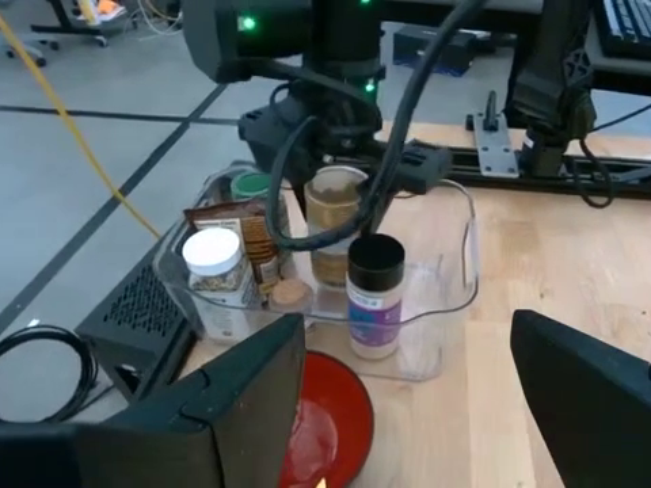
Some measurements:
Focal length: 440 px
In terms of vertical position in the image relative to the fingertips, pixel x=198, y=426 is further down.
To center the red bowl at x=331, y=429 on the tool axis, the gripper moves 3.4 cm to the left and 17.1 cm down.
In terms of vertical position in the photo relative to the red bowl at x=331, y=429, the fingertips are further up.
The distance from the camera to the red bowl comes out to 31.1 cm.
